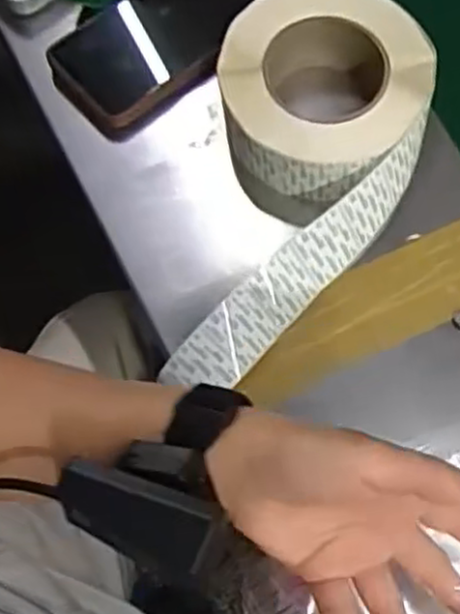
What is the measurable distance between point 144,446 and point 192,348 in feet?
0.463

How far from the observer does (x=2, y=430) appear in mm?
362

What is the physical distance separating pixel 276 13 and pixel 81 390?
0.295m

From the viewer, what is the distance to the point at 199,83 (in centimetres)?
54.1

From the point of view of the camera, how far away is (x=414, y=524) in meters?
0.335

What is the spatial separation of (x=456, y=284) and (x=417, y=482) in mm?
210

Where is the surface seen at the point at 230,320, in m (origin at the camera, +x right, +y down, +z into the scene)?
(0.001, 0.010, 0.445)

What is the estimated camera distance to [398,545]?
0.335 meters

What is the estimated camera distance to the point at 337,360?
45.2 centimetres

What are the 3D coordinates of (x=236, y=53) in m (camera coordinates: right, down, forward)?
(0.007, -0.157, 0.506)

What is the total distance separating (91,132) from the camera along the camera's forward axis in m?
0.546

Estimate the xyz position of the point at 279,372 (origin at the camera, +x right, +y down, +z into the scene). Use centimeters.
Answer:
(3.1, 4.2, 44.8)

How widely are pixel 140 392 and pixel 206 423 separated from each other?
0.039 m

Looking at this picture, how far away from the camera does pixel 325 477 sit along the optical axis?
301 millimetres

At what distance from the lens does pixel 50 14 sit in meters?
0.576

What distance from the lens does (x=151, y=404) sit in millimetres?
335

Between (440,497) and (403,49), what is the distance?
1.040ft
